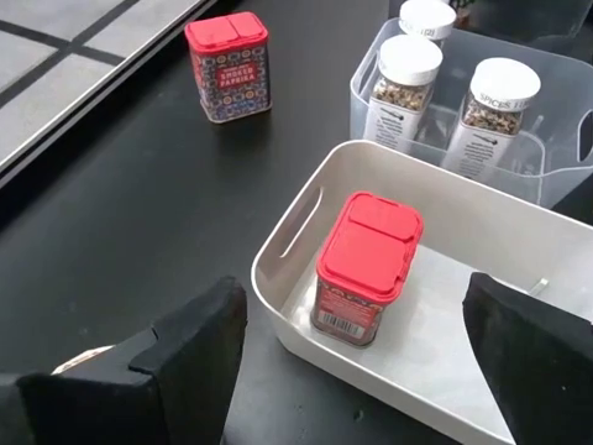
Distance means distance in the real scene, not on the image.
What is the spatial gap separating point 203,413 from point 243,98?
35.2 centimetres

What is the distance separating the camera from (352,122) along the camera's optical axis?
1.107 feet

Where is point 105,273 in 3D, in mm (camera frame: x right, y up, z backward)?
(-143, -39, -307)

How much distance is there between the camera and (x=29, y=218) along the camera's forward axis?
1.104 feet

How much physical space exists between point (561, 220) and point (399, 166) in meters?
0.106

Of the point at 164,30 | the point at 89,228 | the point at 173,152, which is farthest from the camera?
the point at 164,30

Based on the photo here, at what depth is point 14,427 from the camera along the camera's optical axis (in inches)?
1.49

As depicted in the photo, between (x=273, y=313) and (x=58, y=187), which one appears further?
(x=58, y=187)

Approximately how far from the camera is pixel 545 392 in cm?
7.0

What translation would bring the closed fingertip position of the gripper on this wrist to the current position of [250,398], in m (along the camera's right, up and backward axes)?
(-0.045, -0.093, -0.148)

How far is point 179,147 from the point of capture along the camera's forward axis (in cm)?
38.4

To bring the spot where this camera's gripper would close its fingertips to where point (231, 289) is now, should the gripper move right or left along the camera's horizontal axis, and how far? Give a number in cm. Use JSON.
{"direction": "left", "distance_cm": 3.1}

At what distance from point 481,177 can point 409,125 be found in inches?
2.79

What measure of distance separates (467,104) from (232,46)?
0.199 meters

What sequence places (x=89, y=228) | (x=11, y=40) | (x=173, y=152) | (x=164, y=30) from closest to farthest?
(x=89, y=228)
(x=173, y=152)
(x=164, y=30)
(x=11, y=40)

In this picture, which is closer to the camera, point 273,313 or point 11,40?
point 273,313

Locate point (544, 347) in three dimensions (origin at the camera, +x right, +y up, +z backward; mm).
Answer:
(45, -23, -69)

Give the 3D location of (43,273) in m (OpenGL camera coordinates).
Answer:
(-0.189, -0.038, -0.307)

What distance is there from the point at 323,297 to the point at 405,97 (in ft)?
0.531

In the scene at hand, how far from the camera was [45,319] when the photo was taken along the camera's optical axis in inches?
11.26

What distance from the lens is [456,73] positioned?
38.8cm

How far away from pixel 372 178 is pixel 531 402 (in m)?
0.225

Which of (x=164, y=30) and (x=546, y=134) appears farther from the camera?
(x=164, y=30)

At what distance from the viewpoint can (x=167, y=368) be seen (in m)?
0.062

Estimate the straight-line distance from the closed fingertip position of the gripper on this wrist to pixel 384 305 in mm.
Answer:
110

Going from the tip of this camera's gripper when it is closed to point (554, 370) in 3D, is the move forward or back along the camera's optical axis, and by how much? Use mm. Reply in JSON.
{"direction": "back", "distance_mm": 42}

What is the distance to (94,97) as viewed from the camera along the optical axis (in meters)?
0.399
